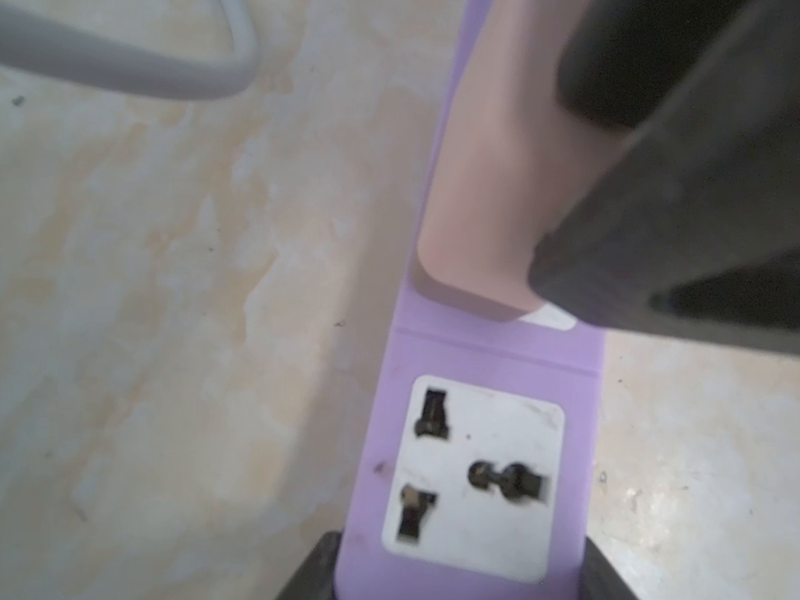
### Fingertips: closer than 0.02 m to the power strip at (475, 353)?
no

